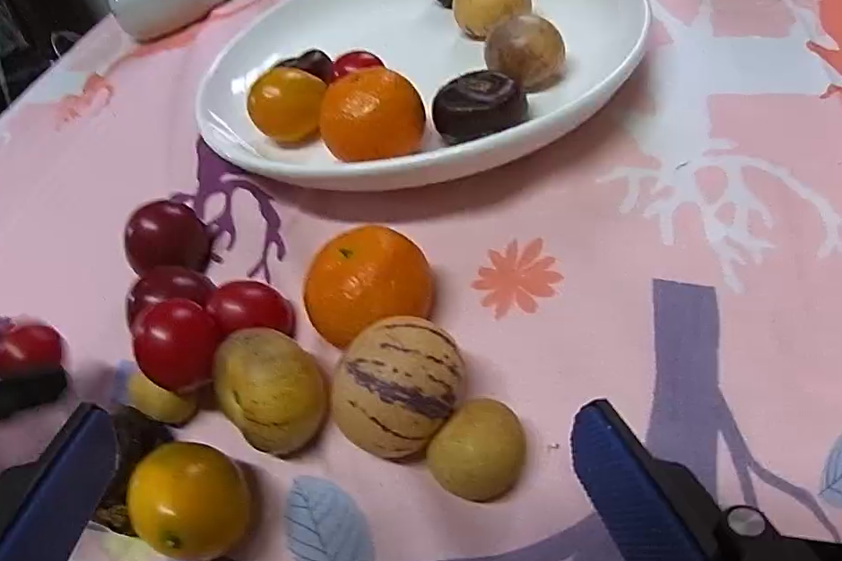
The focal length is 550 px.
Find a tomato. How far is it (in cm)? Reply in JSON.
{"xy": [177, 339], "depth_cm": 17.3}
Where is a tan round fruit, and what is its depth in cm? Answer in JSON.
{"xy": [476, 452], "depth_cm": 13.5}
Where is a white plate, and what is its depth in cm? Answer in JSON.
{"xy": [377, 7], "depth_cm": 35.9}
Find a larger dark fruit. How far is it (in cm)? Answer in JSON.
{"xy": [481, 104], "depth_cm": 21.7}
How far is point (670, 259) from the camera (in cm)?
17.0
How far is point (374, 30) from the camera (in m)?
0.346
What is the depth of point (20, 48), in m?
1.333
